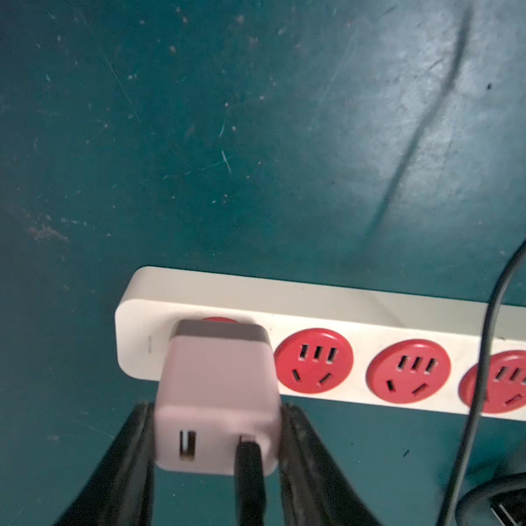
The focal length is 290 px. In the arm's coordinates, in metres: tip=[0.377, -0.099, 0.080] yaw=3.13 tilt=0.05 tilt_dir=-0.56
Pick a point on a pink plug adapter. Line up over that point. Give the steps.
Pink plug adapter: pixel (216, 408)
Spot straight below the gripper: (220, 422)
Gap right in the image ≈ -0.001 m
Gap up in the image ≈ 0.012 m
Image right, in the arm's axes = (cos(yaw), sin(yaw)) = (cos(3.13), sin(3.13)) = (-1.000, 0.012)
Image up, in the arm's axes = (-sin(yaw), cos(yaw)) = (-0.012, -1.000)
Move = gap right * image right + gap up * image up = -0.001 * (-1.000, 0.012) + 0.012 * (-0.012, -1.000) = (0.001, -0.012) m
New position = tip + move = (0.377, -0.099) + (0.001, -0.012) = (0.378, -0.111) m
Length of the move = sqrt(0.001^2 + (-0.012)^2) = 0.012 m
Lined up already (within 0.02 m)? 0.012 < 0.02, so yes
